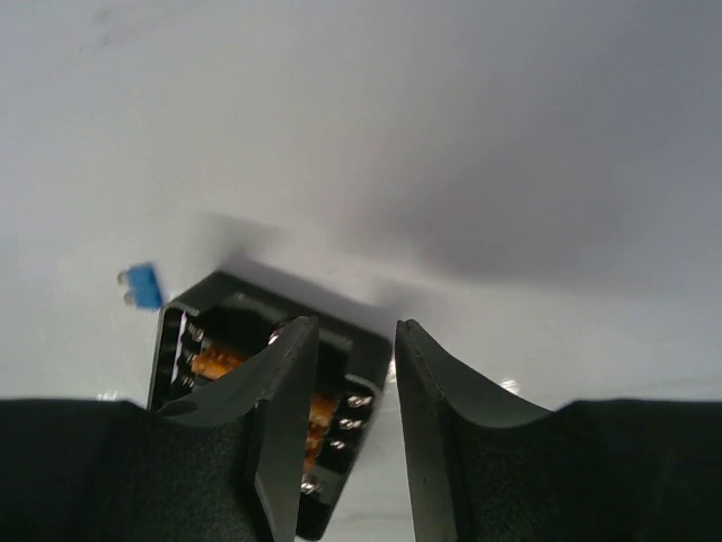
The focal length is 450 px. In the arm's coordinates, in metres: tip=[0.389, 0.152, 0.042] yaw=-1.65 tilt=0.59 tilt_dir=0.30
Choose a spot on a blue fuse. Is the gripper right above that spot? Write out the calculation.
Blue fuse: at (143, 294)
Going straight down, the gripper lands at: (368, 295)
Error right in the picture ≈ -0.103 m
Error up in the picture ≈ -0.008 m
Picture right, in the arm's axes = (cos(yaw), sin(yaw)) = (cos(-1.65), sin(-1.65)) = (-0.079, -0.997)
Picture up, in the arm's axes = (-sin(yaw), cos(yaw)) = (0.997, -0.079)
Move = error right · picture right + error up · picture up = -0.103 · (-0.079, -0.997) + (-0.008) · (0.997, -0.079) = (0.000, 0.103) m
New position = tip + move = (0.389, 0.152) + (0.000, 0.103) = (0.389, 0.255) m
Length of the move = √(0.000² + 0.103²) = 0.103 m
Lined up (within 0.02 m)? 0.103 ≥ 0.02, so no
